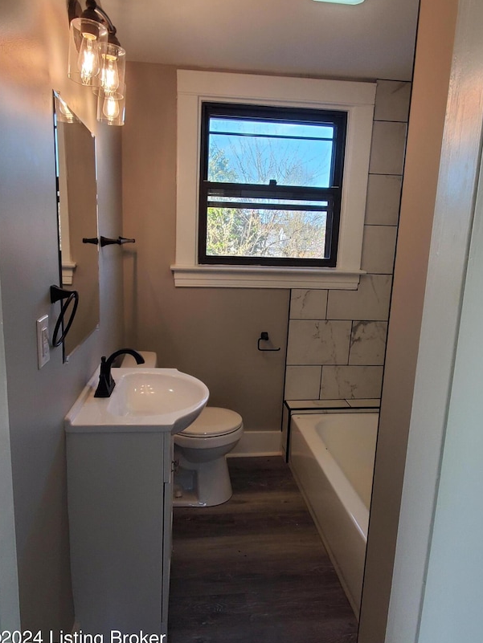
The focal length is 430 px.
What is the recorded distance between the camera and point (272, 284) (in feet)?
8.88

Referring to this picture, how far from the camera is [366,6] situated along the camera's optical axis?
178 centimetres

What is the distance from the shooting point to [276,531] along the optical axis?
2134 mm

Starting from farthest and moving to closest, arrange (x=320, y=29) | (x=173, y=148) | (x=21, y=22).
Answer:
(x=173, y=148) > (x=320, y=29) > (x=21, y=22)

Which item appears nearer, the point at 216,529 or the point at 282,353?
the point at 216,529

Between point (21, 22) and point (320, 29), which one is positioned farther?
point (320, 29)

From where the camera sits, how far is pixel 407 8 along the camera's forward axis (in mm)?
1781

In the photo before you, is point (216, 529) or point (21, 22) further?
point (216, 529)

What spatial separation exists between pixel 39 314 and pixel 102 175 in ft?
3.58

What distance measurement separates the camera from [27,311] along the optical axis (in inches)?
38.2

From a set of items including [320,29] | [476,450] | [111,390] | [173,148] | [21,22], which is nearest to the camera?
[476,450]

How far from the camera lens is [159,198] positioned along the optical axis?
8.40ft

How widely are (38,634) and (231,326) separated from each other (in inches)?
74.8

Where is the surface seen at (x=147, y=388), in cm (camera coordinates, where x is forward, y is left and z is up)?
(184, 40, -29)

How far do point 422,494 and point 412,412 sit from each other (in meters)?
0.12

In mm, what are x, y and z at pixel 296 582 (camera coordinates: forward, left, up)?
(1820, -234, -1117)

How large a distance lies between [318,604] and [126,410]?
1.10m

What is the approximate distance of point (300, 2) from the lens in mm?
1768

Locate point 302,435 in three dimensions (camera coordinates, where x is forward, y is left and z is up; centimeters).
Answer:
(250, -36, -67)

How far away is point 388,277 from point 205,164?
1.37 metres

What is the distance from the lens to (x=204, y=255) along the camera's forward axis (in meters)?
2.68

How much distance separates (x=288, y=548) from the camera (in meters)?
2.02

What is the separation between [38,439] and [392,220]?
242 centimetres
